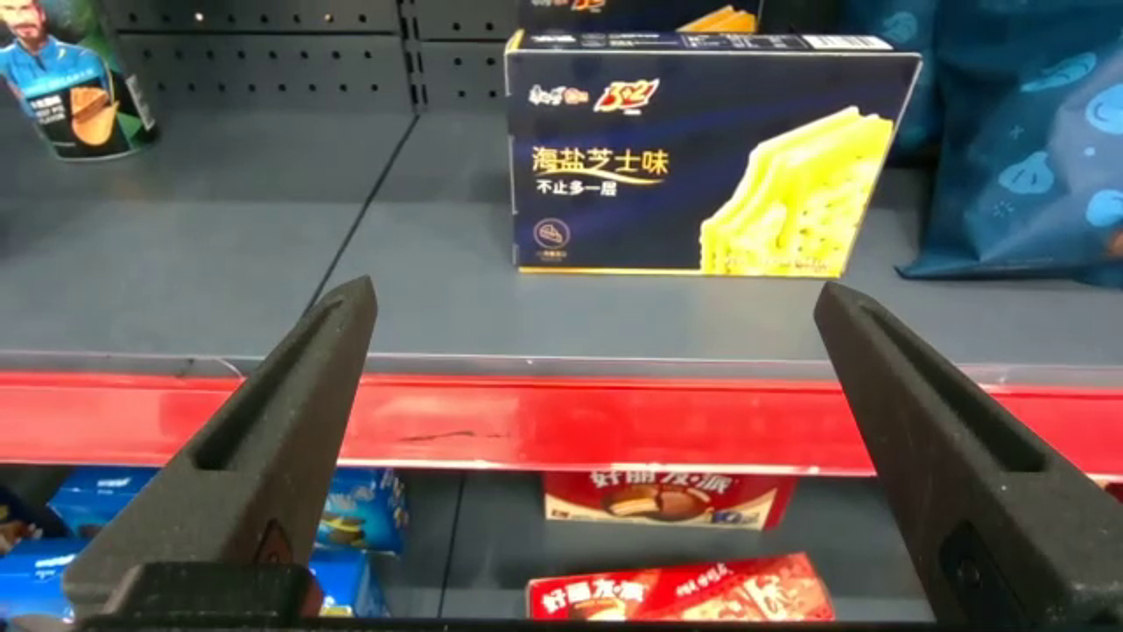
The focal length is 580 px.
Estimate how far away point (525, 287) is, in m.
0.279
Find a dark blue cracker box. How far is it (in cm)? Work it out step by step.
Position in the image: (713, 158)
Edges: (511, 138), (890, 145)
Size in pixels = √((890 - 511)² + (145 - 138)²) = 379 px
Physical size ≈ 15.9 cm
Distance = focal length × physical size / size in pixels = 580 × 15.9 / 379 = 24.3 cm
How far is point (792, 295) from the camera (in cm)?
27.1
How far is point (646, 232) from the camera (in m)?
0.270
